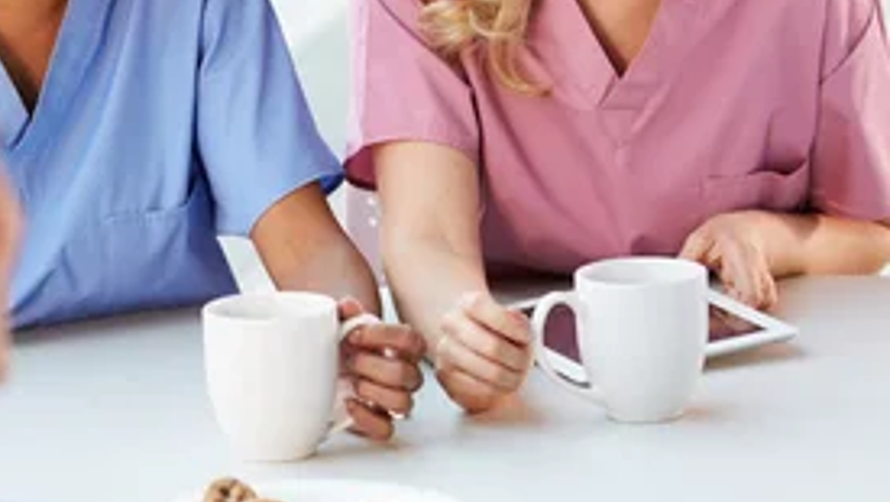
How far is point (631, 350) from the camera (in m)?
2.81
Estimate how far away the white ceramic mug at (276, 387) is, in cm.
275.8
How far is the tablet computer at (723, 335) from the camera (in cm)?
304.4
